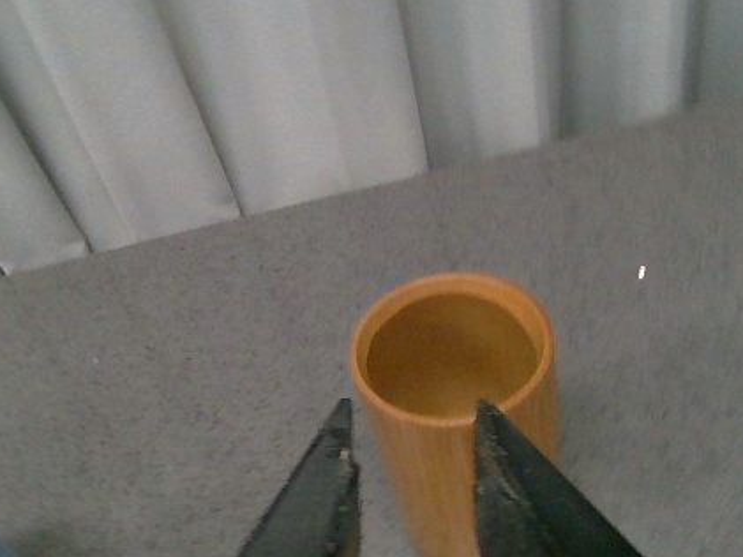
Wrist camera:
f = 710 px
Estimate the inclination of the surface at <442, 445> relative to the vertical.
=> Around 1 deg.
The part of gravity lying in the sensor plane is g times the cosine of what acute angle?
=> Around 41 deg.
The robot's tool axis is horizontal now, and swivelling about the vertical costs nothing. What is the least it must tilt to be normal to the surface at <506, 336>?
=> Around 8 deg.
